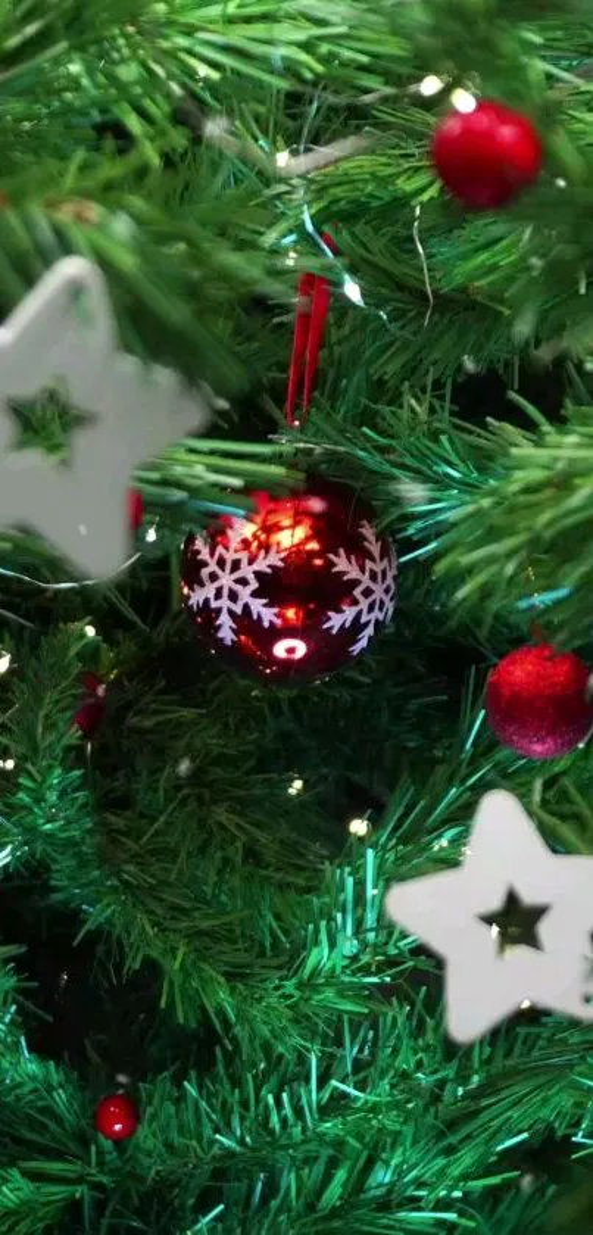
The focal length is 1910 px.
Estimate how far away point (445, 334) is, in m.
0.574
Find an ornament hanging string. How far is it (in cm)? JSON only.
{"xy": [308, 339], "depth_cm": 54.8}
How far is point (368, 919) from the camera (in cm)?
62.5
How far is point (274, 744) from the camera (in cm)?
72.6
